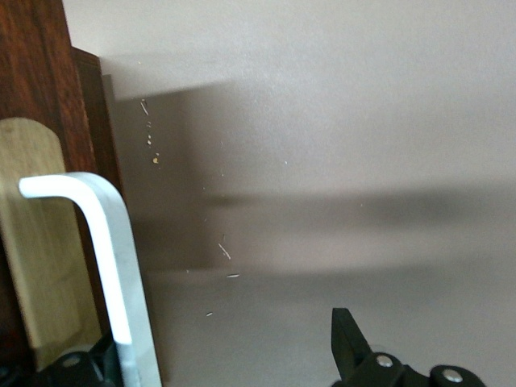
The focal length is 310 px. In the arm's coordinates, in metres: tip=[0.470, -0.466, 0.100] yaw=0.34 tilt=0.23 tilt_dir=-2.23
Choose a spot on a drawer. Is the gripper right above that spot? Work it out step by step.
Drawer: pixel (36, 241)
Going straight down, the gripper lands at: (273, 241)
Gap right in the image ~ -0.070 m
Gap up in the image ~ 0.054 m
Image right, in the arm's axes = (cos(yaw), sin(yaw)) = (cos(0.34), sin(0.34)) = (0.943, 0.333)
Image up, in the arm's axes = (-sin(yaw), cos(yaw)) = (-0.333, 0.943)
Move = gap right * image right + gap up * image up = -0.070 * (0.943, 0.333) + 0.054 * (-0.333, 0.943) = (-0.084, 0.028) m
Target = tip + move = (0.470, -0.466) + (-0.084, 0.028) = (0.386, -0.438) m
Distance to move = sqrt((-0.084)**2 + 0.028**2) = 0.089 m
Lined up (within 0.02 m)? 0.089 >= 0.02, so no
